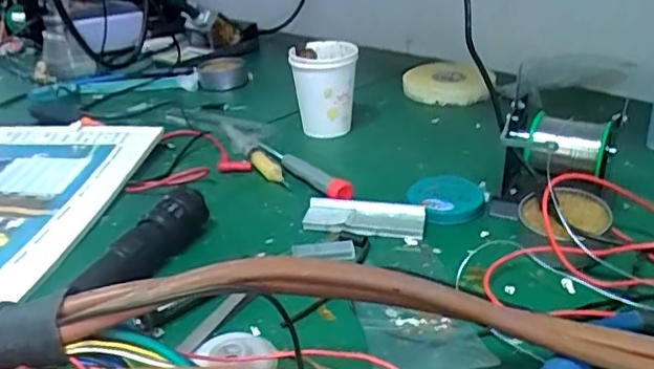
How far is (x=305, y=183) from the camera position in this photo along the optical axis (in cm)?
56.5

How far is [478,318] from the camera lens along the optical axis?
31.4cm

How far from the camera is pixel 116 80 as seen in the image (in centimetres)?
92.6

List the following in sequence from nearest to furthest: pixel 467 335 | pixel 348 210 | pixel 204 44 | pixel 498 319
pixel 498 319
pixel 467 335
pixel 348 210
pixel 204 44

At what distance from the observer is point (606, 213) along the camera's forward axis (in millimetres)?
458

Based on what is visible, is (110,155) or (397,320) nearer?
(397,320)

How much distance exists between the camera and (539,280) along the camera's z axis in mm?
432

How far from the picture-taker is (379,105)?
0.772 m

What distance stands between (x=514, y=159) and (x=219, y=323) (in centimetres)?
27.5

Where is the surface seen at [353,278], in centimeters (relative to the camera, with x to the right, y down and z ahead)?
(1.3, 4.5, 29.7)

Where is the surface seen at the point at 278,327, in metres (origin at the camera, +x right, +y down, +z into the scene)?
(-0.031, 0.092, 0.397)

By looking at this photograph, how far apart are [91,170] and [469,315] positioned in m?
0.421

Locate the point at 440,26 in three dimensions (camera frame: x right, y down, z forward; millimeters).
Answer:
(184, -255, 995)

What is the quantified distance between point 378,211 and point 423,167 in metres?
0.098

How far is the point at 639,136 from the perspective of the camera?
2.034 feet

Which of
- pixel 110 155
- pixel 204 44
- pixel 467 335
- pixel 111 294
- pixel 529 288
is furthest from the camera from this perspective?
pixel 204 44

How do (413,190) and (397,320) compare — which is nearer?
(397,320)

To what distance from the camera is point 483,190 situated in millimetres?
538

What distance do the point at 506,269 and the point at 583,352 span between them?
0.119m

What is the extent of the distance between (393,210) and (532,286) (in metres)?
0.131

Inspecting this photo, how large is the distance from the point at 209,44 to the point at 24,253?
2.120ft

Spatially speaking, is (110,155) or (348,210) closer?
(348,210)

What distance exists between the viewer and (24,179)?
0.590 meters
